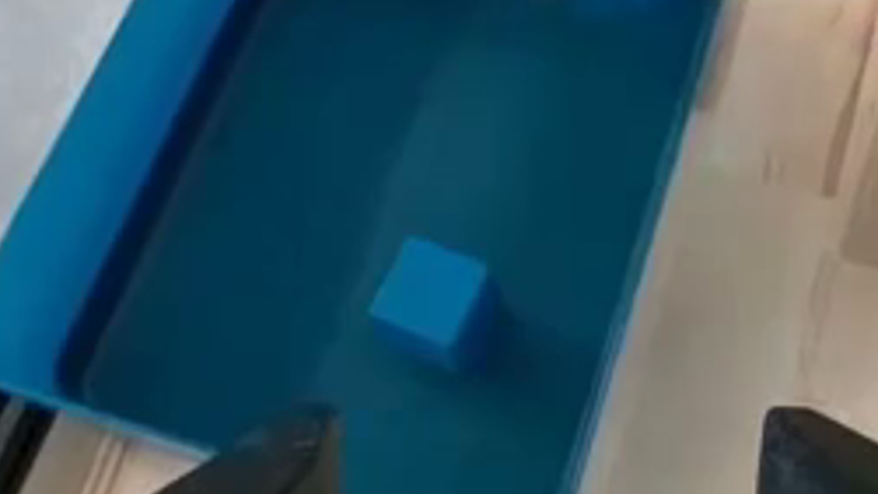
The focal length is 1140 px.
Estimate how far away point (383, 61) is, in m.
0.428
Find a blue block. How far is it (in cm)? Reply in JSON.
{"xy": [439, 296], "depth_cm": 35.1}
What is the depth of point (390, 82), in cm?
42.3
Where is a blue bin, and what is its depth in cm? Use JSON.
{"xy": [344, 103], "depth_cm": 42.2}
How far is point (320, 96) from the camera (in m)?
0.424
